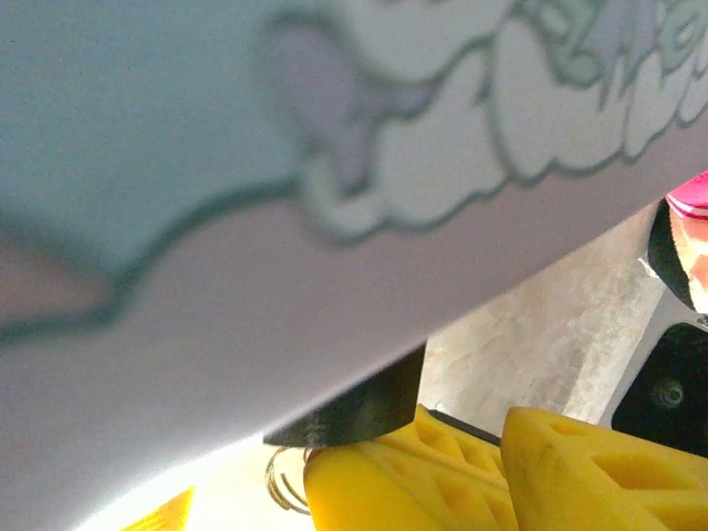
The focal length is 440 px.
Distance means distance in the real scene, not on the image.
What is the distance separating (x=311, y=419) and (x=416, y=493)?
26 mm

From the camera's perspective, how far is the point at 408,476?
0.091 meters

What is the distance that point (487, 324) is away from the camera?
0.216 metres

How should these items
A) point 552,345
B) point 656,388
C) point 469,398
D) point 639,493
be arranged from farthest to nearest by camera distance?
point 552,345
point 469,398
point 656,388
point 639,493

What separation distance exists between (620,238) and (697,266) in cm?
6.8

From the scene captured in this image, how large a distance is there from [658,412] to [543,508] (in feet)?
0.246

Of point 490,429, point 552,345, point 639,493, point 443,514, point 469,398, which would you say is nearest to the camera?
point 639,493

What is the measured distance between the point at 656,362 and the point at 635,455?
2.88 inches

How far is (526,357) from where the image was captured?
0.897ft

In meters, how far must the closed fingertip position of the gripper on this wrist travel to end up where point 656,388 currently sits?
0.097

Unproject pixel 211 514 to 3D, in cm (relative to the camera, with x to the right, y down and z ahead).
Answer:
(-4.2, 7.6, 13.3)

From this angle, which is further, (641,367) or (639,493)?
(641,367)

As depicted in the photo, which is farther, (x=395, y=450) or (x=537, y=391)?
(x=537, y=391)

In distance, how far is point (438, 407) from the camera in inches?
8.40

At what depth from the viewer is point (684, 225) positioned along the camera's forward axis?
308mm

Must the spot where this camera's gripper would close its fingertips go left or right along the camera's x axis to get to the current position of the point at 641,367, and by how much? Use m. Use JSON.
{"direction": "right", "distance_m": 0.091}

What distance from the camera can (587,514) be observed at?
0.063m

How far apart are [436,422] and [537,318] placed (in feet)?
0.550

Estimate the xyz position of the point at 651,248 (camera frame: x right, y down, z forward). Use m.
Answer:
(0.268, -0.018, 0.379)

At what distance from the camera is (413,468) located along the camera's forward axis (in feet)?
0.309

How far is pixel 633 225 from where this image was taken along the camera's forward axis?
329mm

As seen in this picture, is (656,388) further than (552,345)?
No

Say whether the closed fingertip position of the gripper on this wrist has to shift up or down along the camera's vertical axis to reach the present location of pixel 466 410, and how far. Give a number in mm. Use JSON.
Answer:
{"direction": "down", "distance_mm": 43}

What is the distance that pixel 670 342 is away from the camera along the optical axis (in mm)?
126

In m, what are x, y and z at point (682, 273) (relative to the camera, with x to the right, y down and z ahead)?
(0.269, 0.004, 0.346)

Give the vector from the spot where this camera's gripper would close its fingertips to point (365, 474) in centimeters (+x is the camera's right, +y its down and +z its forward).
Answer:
(0.3, 0.8, -0.4)

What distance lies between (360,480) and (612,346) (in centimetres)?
43.6
